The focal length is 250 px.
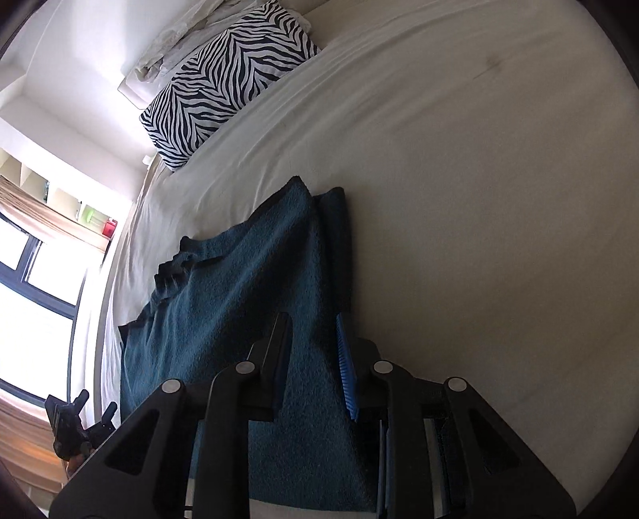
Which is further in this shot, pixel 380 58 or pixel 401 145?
pixel 380 58

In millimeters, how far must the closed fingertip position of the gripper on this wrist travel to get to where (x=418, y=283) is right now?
64

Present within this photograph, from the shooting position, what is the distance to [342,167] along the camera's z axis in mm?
208

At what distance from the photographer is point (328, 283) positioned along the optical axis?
16.0 centimetres

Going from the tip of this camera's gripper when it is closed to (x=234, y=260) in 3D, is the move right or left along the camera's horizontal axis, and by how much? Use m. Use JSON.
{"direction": "left", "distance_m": 0.079}

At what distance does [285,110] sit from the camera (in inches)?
13.31

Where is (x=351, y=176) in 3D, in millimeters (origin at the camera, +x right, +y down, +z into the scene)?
(33, -68, 197)

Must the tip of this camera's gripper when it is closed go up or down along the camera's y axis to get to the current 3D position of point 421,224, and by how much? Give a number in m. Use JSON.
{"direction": "up", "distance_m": 0.057}

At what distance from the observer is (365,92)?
9.41 inches

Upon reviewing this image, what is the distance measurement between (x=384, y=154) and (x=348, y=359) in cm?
16.6

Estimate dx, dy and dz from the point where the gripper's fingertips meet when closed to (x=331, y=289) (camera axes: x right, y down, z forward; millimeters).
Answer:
(11, -16, 29)

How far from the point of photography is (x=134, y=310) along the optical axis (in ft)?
1.356

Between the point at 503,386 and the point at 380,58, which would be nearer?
the point at 503,386

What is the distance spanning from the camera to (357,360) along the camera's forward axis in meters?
0.082

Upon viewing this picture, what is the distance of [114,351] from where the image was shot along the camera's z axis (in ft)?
1.387

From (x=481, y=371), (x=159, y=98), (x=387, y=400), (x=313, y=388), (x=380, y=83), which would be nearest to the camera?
(x=387, y=400)

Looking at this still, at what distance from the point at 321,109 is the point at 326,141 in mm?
78

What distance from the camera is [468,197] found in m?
0.131

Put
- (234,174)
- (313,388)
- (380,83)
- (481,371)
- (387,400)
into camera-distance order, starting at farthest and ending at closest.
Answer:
(234,174) > (380,83) > (313,388) > (481,371) > (387,400)

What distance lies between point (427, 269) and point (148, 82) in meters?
1.111

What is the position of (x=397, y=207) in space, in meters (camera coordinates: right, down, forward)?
(0.059, -0.035, 0.160)

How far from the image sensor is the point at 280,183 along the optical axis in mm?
256

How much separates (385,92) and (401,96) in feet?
0.084

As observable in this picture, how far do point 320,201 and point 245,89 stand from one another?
1.825 feet

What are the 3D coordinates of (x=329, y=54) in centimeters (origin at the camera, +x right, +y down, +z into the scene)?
(3.4, -40.5, 36.8)

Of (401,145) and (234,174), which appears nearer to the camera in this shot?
(401,145)

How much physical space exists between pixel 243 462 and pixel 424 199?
16.7cm
